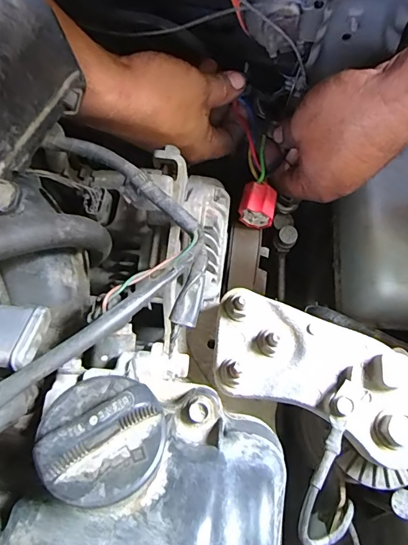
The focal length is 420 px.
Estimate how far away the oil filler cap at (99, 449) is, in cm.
15.5
